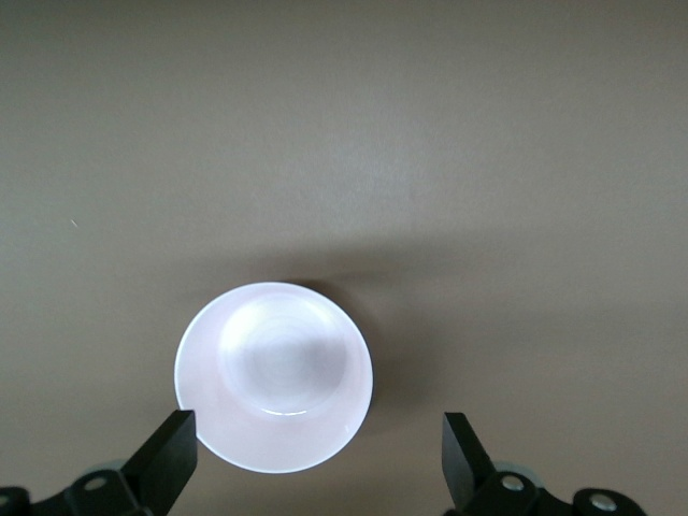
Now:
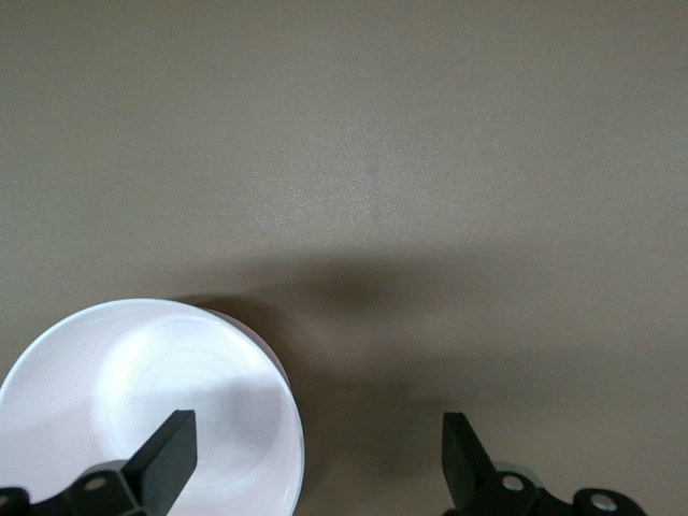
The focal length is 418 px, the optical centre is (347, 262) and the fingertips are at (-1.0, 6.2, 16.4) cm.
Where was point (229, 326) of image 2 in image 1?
[312, 300]
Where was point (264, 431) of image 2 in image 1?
[335, 373]
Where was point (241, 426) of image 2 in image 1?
[318, 369]
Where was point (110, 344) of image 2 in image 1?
[229, 315]
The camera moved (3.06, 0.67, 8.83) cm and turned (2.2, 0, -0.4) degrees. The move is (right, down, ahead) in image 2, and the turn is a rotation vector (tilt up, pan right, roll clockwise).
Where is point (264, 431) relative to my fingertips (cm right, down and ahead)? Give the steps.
Match in image 1: (335, 373)
Lens distortion: small
Corrected for the turn = (335, 373) rotated by (-2.2, 0, 0.4) degrees = (334, 390)
Disparity in x = 334 - 264 = 70 px
Pixels from centre = 334 - 347 = -13 px
Depth = (focal length * move right - pixels from centre * move ahead) / disparity = (418 * 3.06 - (-13) * 8.83) / 70 = (1279.08 - (-114.79)) / 70 = 1393.87 / 70 = 19.9 cm
Right of the camera = (x - centre x) * depth / focal length = (264 - 347) * 19.9 / 418 = -4.0 cm
Down from the camera = (y - centre y) * depth / focal length = (431 - 262) * 19.9 / 418 = 8.0 cm
Offset = (right, down, depth) - fingertips = (-4.0, 8.0, 19.9) - (-1.0, 6.2, 16.4) = (-3.0, 1.8, 3.5) cm
Between the fingers? no
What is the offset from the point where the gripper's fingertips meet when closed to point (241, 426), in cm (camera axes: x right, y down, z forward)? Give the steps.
Match in image 1: (318, 369)
Lens distortion: small
Corrected for the turn = (318, 369) rotated by (-2.2, 0, 0.4) degrees = (317, 386)
Disparity in x = 317 - 241 = 76 px
Pixels from centre = 317 - 347 = -30 px
Depth = (focal length * move right - pixels from centre * move ahead) / disparity = (418 * 3.06 - (-30) * 8.83) / 76 = (1279.08 - (-264.9)) / 76 = 1543.98 / 76 = 20.3 cm
Right of the camera = (x - centre x) * depth / focal length = (241 - 347) * 20.3 / 418 = -5.1 cm
Down from the camera = (y - centre y) * depth / focal length = (426 - 262) * 20.3 / 418 = 8.0 cm
Offset = (right, down, depth) - fingertips = (-5.1, 8.0, 20.3) - (-1.0, 6.2, 16.4) = (-4.1, 1.8, 3.9) cm
Between the fingers? no
